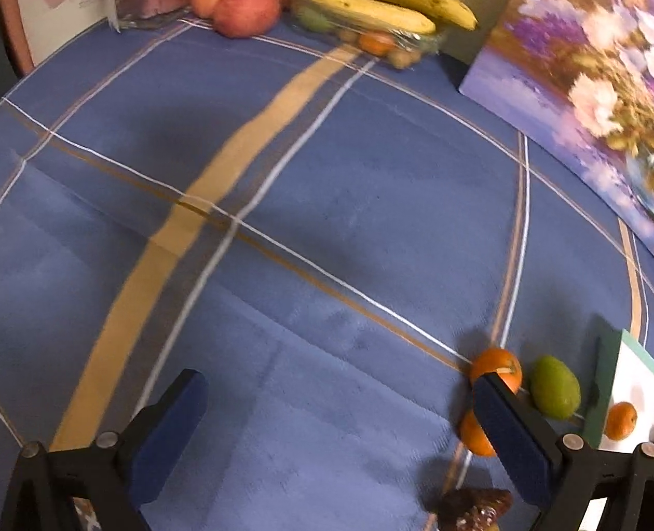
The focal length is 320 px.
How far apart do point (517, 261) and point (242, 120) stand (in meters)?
0.246

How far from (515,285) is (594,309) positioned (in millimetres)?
115

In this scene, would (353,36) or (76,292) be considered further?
(353,36)

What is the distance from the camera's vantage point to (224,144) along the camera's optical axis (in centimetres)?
21.5

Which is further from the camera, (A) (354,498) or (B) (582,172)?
(B) (582,172)

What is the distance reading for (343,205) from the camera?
211 mm

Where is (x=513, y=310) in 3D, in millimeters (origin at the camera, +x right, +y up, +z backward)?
(138, -32, -207)

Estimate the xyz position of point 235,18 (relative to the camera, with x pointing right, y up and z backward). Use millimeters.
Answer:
(-98, 262, -251)

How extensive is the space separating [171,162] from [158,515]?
0.230 metres

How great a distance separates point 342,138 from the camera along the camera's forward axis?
0.772 ft

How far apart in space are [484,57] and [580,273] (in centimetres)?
24.9

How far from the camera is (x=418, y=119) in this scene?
26.4cm

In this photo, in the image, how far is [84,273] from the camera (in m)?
0.162

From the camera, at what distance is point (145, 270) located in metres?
0.171

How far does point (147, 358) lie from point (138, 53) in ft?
1.080

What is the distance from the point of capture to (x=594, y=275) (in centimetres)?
23.9

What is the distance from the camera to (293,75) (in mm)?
260

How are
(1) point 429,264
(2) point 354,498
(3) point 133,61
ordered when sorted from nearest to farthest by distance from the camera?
(2) point 354,498, (1) point 429,264, (3) point 133,61

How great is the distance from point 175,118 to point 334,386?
233 mm

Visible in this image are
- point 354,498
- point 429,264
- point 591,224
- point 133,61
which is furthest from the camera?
point 591,224

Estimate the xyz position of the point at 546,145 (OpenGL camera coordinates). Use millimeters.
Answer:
(263, 149, -298)

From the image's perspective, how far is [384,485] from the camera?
14.9 centimetres

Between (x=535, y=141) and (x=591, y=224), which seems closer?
(x=591, y=224)
